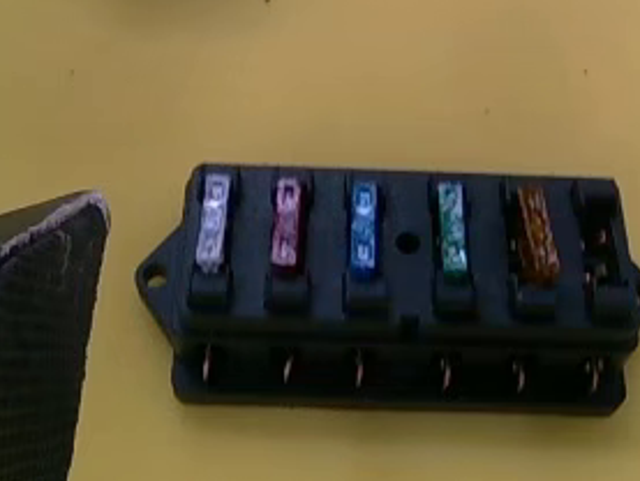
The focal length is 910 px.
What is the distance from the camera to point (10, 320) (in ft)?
0.245

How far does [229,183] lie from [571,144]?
0.299ft

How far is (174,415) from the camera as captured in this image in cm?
20.2

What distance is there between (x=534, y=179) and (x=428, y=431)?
5.9cm

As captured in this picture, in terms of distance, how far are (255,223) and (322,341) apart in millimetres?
28

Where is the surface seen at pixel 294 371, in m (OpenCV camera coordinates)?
(-0.005, 0.026, 0.191)

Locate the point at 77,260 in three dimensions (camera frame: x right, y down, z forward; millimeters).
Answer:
(-26, 2, 97)

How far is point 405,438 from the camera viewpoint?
0.653ft

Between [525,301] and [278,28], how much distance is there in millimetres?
110

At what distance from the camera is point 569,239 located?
19.0cm

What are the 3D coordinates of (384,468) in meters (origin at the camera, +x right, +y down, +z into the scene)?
(0.014, 0.047, 0.197)

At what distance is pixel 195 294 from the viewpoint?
179mm

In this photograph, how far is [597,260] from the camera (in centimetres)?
18.9

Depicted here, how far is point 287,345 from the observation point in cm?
18.6

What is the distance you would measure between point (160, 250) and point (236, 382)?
3.5cm

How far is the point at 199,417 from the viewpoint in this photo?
20.2 centimetres

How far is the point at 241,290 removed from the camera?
0.603 ft

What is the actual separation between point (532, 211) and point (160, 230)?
0.291ft
